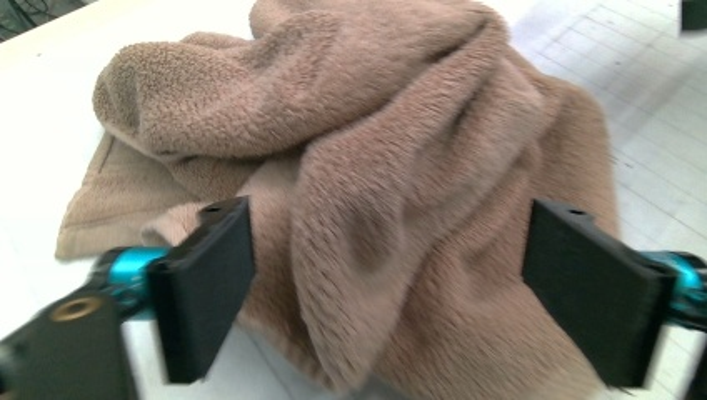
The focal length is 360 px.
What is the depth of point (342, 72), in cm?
13.6
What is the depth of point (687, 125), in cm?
21.4
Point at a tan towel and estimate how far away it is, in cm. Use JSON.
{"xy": [374, 119], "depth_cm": 12.9}
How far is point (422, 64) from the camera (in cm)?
13.8
